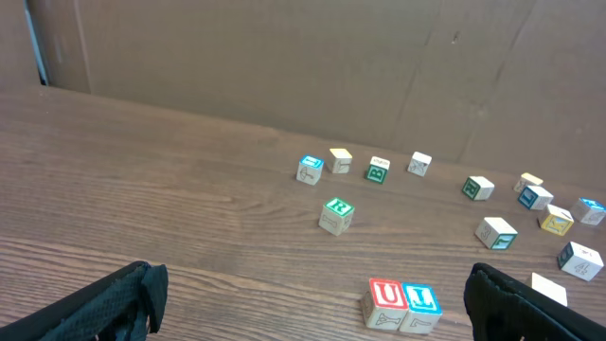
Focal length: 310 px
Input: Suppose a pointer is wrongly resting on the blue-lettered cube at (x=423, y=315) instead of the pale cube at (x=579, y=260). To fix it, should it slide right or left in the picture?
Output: right
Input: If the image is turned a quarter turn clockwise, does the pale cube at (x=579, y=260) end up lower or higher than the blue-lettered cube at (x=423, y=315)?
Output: lower
